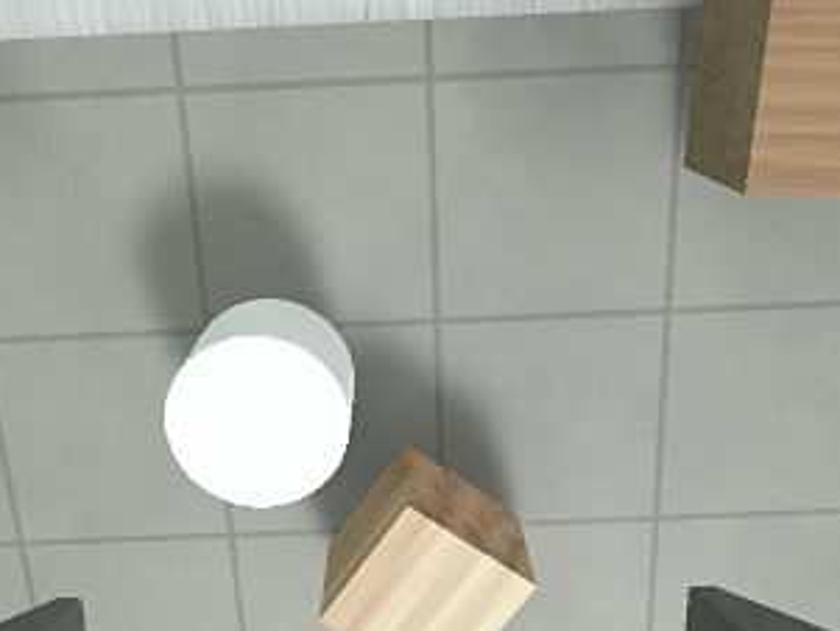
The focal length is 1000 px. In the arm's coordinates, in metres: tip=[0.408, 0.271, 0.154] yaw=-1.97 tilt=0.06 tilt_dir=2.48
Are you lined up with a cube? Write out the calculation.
Cube: at (425, 570)
Spot straight below the gripper: (388, 444)
Error right in the picture ≈ 0.006 m
Error up in the picture ≈ -0.013 m
Picture right, in the arm's axes = (cos(yaw), sin(yaw)) = (cos(-1.97), sin(-1.97)) = (-0.389, -0.921)
Picture up, in the arm's axes = (-sin(yaw), cos(yaw)) = (0.921, -0.389)
Move = error right × picture right + error up × picture up = 0.006 × (-0.389, -0.921) + (-0.013) × (0.921, -0.389) = (-0.014, 0.000) m
Target = tip + move = (0.408, 0.271) + (-0.014, 0.000) = (0.394, 0.271) m
Length of the move = √((-0.014)² + 0.000²) = 0.014 m
Lined up (within 0.02 m)? 0.014 < 0.02, so yes
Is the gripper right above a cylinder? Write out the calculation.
Cylinder: at (263, 403)
Spot straight below the gripper: (388, 444)
Error right in the picture ≈ -0.019 m
Error up in the picture ≈ 0.018 m
Picture right, in the arm's axes = (cos(yaw), sin(yaw)) = (cos(-1.97), sin(-1.97)) = (-0.389, -0.921)
Picture up, in the arm's axes = (-sin(yaw), cos(yaw)) = (0.921, -0.389)
Move = error right × picture right + error up × picture up = -0.019 × (-0.389, -0.921) + 0.018 × (0.921, -0.389) = (0.024, 0.010) m
Target = tip + move = (0.408, 0.271) + (0.024, 0.010) = (0.432, 0.281) m
Length of the move = √(0.024² + 0.010²) = 0.026 m
Lined up (within 0.02 m)? 0.026 ≥ 0.02, so no
